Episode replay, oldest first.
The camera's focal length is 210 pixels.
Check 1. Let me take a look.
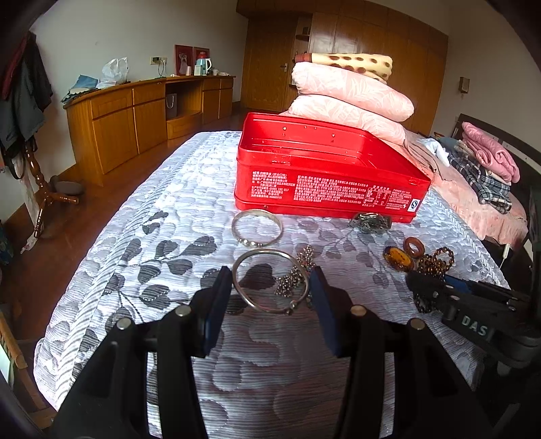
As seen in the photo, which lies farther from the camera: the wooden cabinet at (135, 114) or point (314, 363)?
the wooden cabinet at (135, 114)
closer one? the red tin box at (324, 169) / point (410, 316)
point (410, 316)
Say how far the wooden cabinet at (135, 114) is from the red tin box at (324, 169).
165.9 cm
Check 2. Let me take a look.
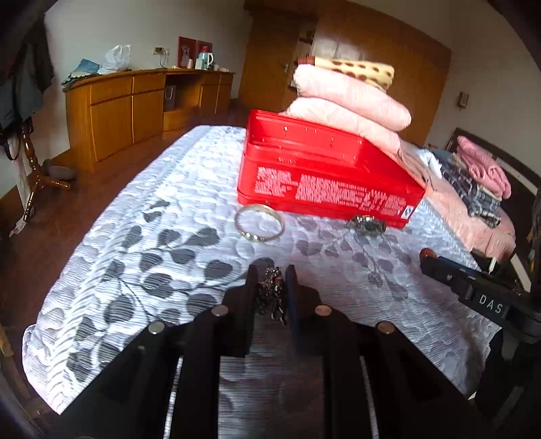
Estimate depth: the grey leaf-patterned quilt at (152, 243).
15.6 cm
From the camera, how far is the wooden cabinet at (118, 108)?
101.0 cm
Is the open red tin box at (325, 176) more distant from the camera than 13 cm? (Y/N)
Y
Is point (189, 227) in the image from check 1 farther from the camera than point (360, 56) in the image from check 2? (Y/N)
N
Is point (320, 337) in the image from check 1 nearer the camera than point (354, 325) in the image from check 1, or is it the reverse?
point (354, 325) in the image from check 1
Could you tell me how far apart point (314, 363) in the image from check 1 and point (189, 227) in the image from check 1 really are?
15.9 cm
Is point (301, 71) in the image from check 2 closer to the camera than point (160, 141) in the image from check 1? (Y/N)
Y
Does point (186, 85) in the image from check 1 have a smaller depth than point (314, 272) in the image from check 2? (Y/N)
N
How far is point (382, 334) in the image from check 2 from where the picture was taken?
6.0 cm
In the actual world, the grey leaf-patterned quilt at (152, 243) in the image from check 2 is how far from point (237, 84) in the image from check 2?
427.6 cm
